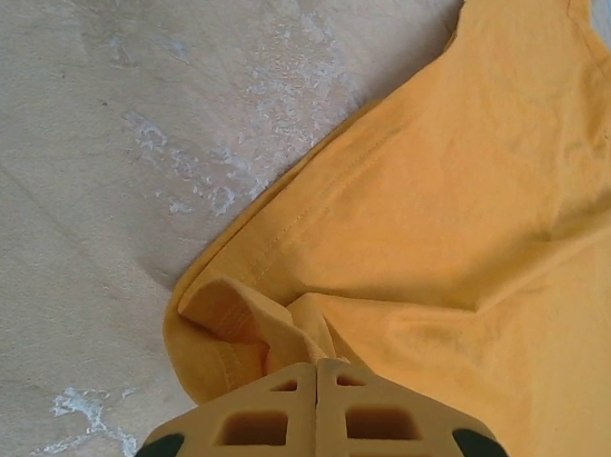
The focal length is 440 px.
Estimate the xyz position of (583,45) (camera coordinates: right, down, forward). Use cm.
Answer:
(25.2, -16.6, 38.3)

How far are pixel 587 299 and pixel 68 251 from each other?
42.3 centimetres

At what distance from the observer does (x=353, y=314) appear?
0.214 meters

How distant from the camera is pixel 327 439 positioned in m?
0.062

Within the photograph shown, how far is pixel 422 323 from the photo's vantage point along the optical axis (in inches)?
9.63

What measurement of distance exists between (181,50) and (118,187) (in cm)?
6.1

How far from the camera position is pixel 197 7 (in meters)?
0.177

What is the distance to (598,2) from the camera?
420 mm

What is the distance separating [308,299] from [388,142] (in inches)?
3.76

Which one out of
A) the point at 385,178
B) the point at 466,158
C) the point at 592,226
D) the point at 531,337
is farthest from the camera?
the point at 592,226

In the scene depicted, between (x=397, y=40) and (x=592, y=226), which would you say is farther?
(x=592, y=226)

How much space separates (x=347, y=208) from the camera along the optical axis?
0.219m

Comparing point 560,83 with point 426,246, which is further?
point 560,83

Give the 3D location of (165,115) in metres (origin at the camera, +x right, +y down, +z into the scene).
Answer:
(-0.055, -0.045, 0.170)

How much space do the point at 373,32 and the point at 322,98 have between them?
55 millimetres

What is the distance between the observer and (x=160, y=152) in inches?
6.66

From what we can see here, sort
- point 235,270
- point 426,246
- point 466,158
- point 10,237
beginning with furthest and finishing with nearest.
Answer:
point 466,158 → point 426,246 → point 235,270 → point 10,237

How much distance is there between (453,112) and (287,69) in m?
0.125

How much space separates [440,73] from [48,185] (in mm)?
213

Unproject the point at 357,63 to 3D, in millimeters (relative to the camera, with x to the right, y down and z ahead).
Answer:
(28, -88, 229)

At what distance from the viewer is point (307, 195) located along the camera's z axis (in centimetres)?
20.5

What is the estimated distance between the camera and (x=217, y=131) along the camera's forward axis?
0.600 feet
